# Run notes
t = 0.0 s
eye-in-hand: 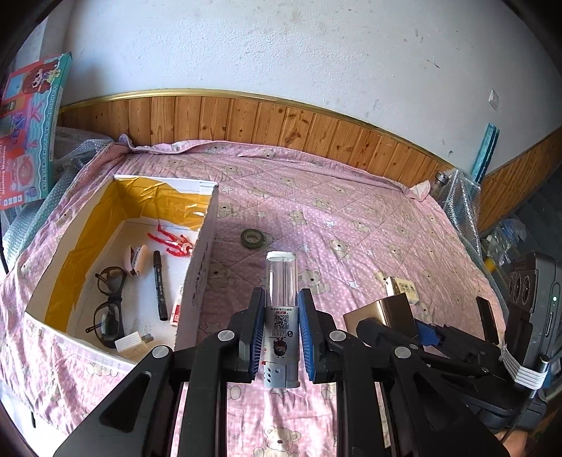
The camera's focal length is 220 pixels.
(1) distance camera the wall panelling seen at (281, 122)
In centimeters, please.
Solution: 64 cm
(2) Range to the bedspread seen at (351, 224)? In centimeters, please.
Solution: 56 cm
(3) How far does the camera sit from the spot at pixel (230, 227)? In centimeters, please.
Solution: 45 cm
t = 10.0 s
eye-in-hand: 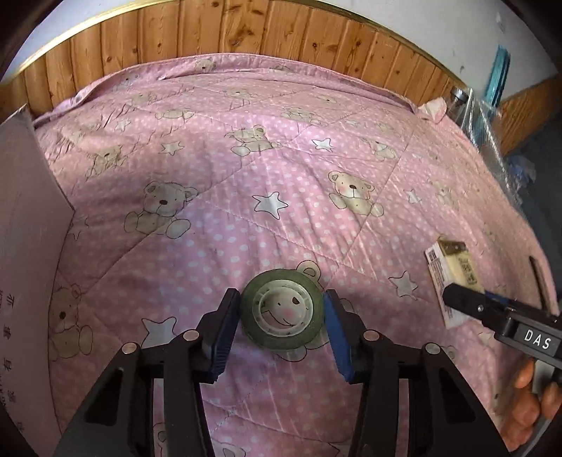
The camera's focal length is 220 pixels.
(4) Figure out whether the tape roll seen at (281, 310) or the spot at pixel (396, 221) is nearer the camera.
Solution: the tape roll seen at (281, 310)
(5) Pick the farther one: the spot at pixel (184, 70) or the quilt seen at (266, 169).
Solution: the spot at pixel (184, 70)
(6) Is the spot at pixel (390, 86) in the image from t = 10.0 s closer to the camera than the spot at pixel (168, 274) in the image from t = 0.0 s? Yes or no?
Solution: no
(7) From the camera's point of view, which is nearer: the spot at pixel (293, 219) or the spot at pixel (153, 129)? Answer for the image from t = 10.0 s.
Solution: the spot at pixel (293, 219)
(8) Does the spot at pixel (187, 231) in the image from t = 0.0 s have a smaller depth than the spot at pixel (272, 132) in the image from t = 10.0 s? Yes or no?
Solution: no
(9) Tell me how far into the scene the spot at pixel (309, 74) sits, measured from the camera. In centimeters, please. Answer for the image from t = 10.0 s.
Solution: 40 cm
